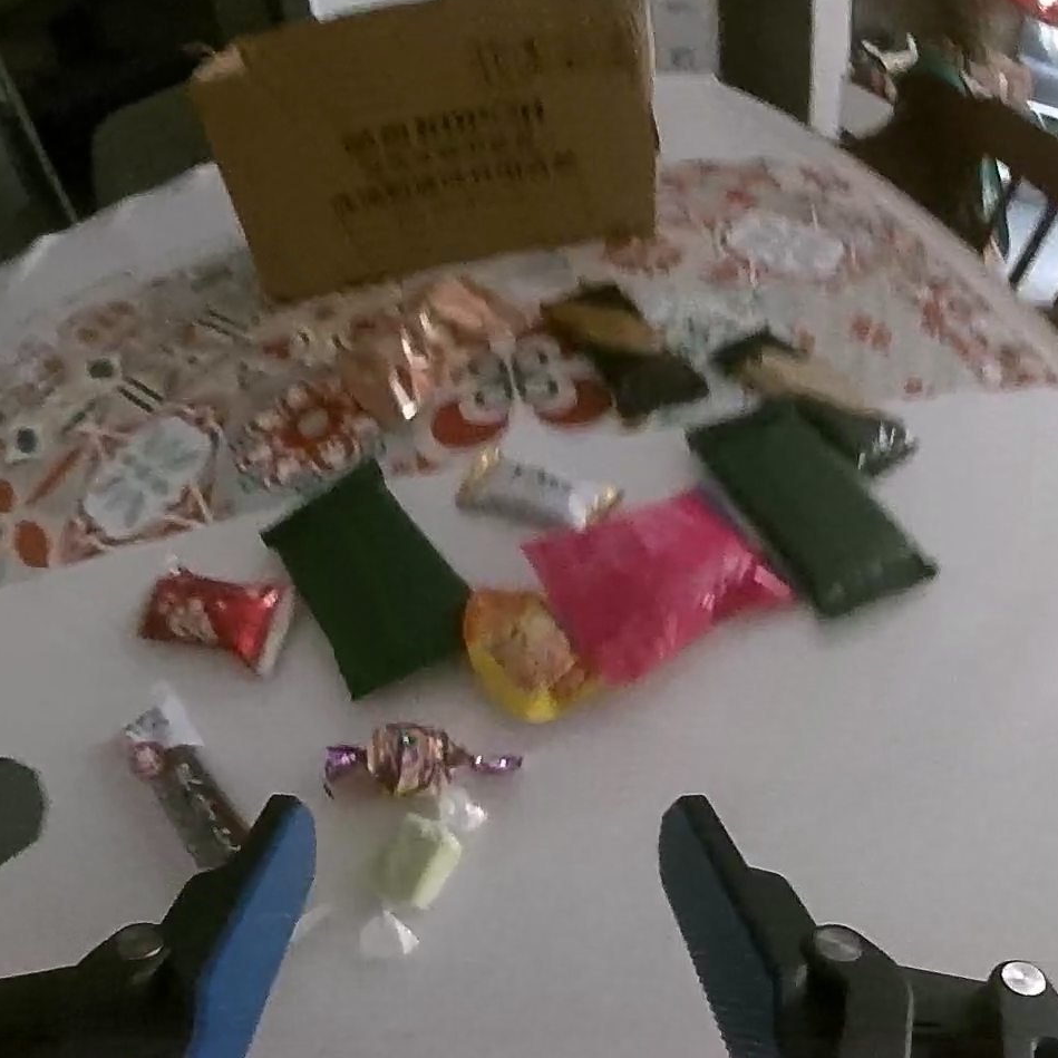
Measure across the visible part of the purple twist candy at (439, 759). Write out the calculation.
True size ≈ 5.6 cm
Opposite edges: (323, 759), (521, 759)
Size in the image = 521 − 323 = 198 px
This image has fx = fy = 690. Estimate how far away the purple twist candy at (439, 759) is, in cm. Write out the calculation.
Distance = focal length × true size ÷ size in the image = 690 × 5.6 ÷ 198 = 19.5 cm
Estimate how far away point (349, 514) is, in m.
0.245
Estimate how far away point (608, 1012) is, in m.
0.155
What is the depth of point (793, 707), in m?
0.191
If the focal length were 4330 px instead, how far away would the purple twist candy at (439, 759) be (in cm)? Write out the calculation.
Distance = focal length × true size ÷ size in the image = 4330 × 5.6 ÷ 198 = 122.5 cm
